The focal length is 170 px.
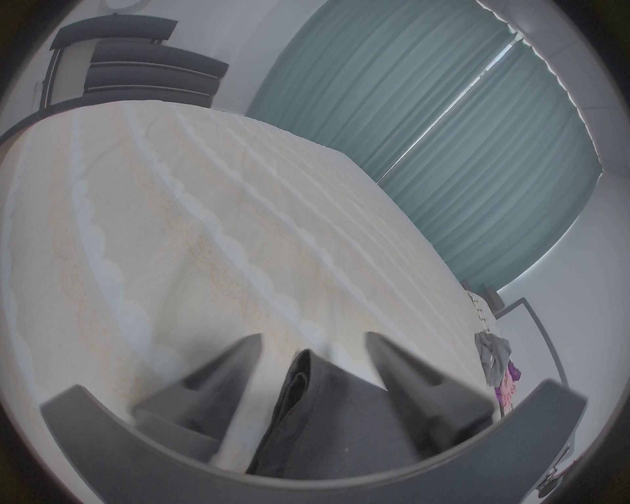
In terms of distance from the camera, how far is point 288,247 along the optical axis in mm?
156

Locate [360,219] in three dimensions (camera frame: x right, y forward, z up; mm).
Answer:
(95, 342, 69)

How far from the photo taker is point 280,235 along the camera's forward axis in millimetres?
159

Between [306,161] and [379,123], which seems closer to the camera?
[306,161]

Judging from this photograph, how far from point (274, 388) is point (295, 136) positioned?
674 mm

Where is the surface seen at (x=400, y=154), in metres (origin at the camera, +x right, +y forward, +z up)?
(0.716, 1.210, 0.821)

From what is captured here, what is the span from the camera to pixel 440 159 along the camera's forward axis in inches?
42.38

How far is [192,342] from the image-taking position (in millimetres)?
68

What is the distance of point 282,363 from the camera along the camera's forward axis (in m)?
0.092

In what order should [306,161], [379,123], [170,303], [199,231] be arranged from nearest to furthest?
[170,303] < [199,231] < [306,161] < [379,123]

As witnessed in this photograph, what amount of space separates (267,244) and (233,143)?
0.195 metres

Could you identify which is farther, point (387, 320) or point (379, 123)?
point (379, 123)

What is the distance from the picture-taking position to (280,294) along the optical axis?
0.397 ft

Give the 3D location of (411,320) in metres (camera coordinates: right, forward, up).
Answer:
(0.145, 0.223, -0.102)

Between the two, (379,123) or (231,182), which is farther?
(379,123)

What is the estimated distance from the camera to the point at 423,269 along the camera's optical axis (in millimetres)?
450

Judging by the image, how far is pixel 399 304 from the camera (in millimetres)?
229

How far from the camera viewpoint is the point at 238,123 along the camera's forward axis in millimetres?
291

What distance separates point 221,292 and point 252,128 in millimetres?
389

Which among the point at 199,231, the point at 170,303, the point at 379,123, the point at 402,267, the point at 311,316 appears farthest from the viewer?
the point at 379,123

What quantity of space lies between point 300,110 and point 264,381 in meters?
1.962

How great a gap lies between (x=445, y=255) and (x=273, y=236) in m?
1.771

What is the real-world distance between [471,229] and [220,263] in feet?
5.967
